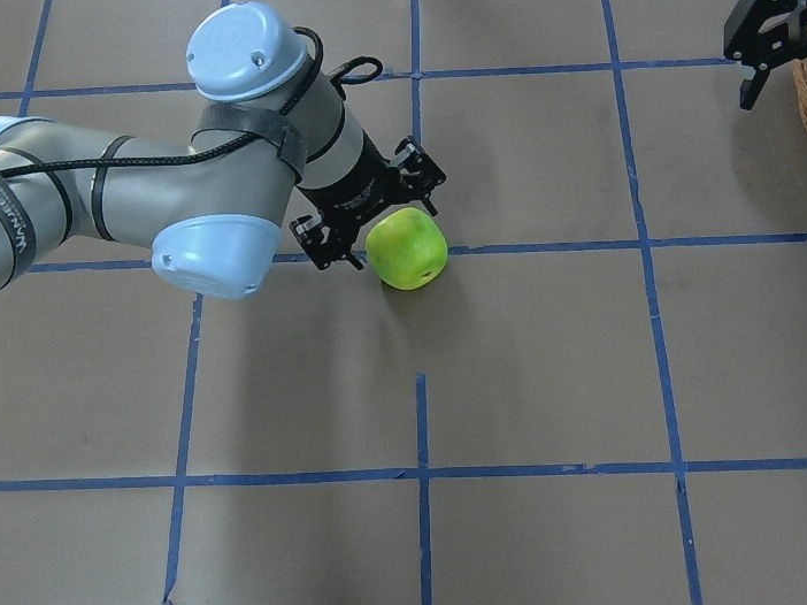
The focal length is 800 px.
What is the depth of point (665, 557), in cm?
74.3
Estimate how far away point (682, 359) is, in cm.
82.3
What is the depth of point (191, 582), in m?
0.753
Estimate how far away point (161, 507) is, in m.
0.787
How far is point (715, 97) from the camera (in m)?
0.945
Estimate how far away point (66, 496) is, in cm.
79.6
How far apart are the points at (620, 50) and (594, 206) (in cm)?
22.3
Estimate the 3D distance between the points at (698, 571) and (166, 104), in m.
0.782
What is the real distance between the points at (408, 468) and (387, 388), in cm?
8.5
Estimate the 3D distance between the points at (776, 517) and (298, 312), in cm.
51.0
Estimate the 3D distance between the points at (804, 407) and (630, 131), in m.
0.354
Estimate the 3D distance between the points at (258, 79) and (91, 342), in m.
0.460
